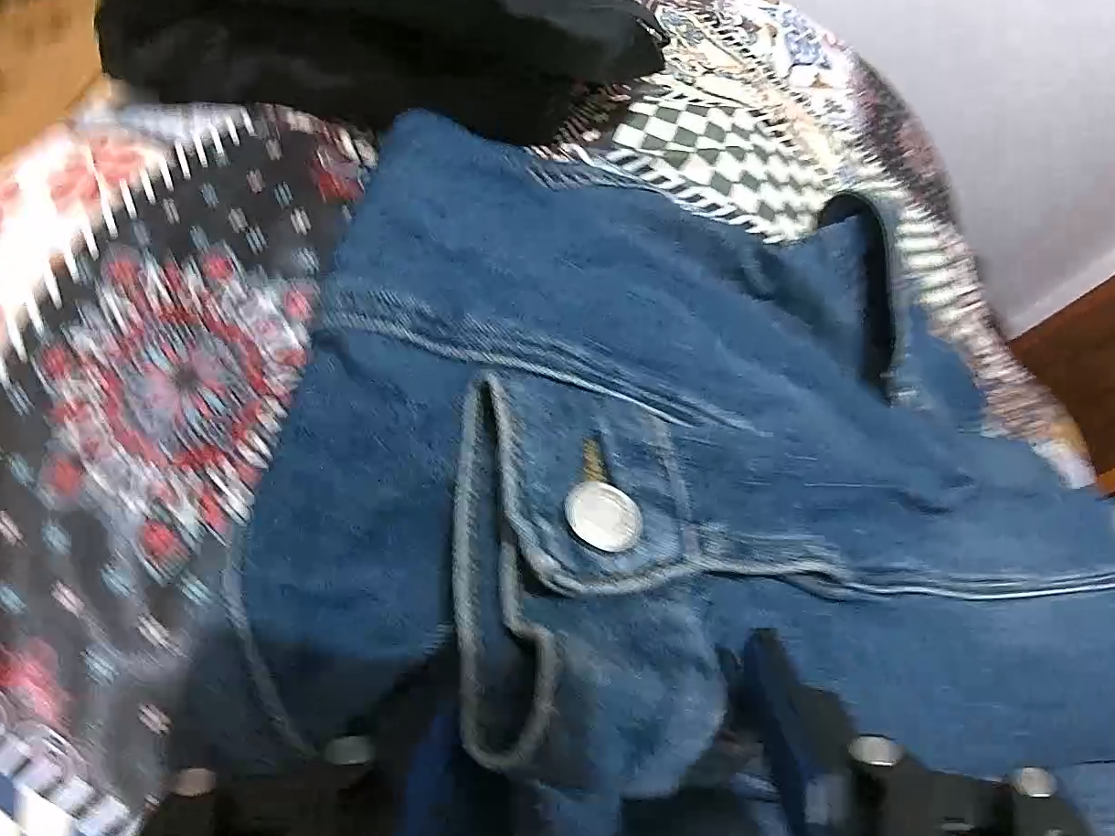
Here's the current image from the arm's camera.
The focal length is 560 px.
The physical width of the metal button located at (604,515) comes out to 1.9 cm.
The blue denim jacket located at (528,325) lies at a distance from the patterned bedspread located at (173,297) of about 11.8 cm.
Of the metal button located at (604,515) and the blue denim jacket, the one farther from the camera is the blue denim jacket.
